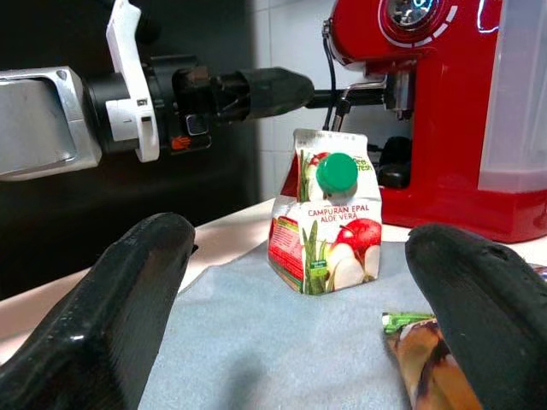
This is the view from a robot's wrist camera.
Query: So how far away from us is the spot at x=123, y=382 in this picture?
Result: about 6.3 centimeters
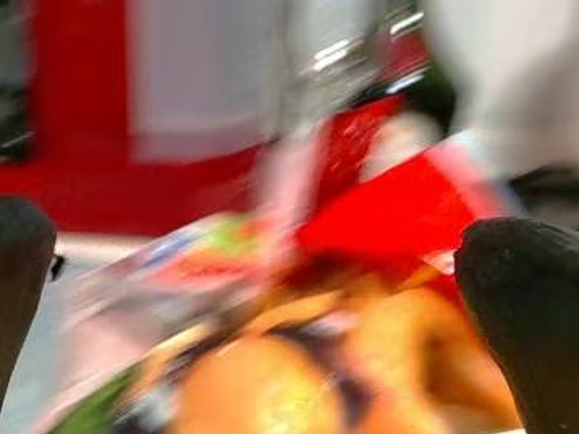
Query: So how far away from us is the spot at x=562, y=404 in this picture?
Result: about 8.5 centimeters
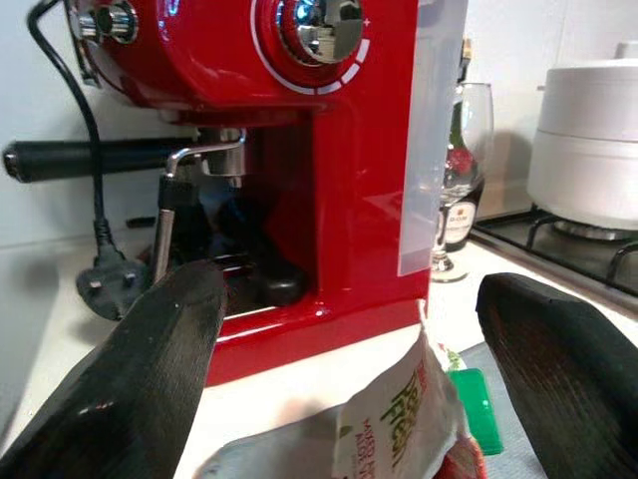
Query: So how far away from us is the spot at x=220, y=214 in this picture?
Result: about 40.6 centimeters
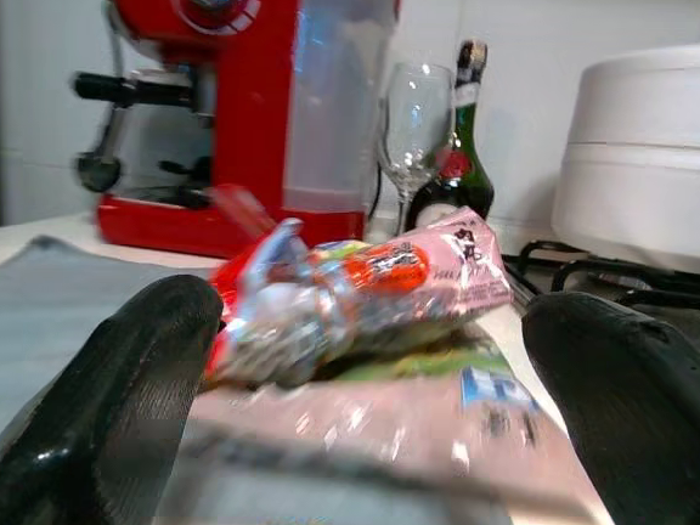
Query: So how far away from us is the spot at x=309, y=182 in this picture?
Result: about 42.8 centimeters
